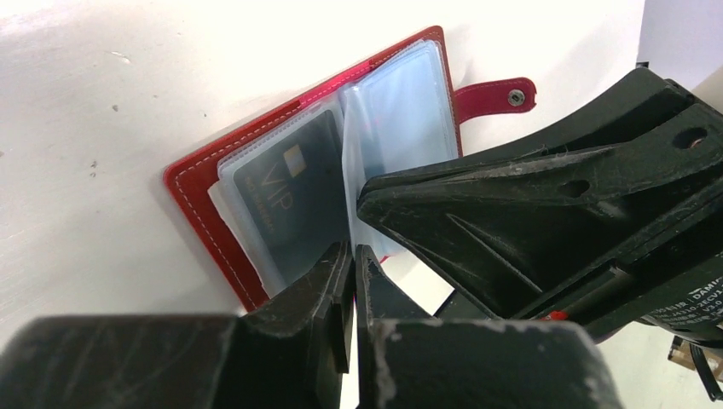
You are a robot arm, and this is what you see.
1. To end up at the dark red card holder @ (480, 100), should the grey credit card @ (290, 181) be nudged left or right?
right
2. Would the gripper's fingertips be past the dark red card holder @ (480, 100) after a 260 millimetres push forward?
Yes.
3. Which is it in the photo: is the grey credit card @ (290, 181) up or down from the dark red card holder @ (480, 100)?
down
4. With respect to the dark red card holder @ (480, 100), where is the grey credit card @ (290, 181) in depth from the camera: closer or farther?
closer
